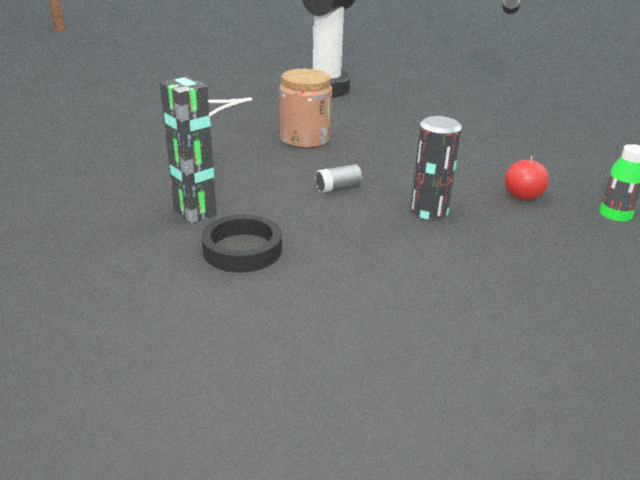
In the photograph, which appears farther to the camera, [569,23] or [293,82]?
[569,23]

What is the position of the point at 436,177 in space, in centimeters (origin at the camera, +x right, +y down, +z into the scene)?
(15.3, -8.2, 80.1)

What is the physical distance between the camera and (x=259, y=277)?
715 millimetres

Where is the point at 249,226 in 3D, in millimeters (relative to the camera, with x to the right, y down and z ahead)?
(-91, -17, 789)

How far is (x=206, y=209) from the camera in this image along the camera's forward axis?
820 mm

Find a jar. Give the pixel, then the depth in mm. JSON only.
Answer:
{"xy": [305, 108], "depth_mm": 996}

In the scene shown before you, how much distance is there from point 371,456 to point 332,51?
0.93 meters

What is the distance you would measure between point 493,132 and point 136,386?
0.82 m

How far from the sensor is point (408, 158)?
1017 millimetres

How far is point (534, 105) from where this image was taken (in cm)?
126.3

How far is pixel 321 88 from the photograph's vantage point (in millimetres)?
992

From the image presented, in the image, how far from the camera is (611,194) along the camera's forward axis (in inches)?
33.33

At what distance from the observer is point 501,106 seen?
4.107 ft

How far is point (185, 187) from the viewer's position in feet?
2.59

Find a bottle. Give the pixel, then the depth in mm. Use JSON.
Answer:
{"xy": [623, 186], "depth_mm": 830}

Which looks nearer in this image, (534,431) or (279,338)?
(534,431)

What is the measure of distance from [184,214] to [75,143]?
33.9 cm

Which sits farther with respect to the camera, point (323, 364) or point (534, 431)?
point (323, 364)

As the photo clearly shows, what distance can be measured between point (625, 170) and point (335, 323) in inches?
18.45
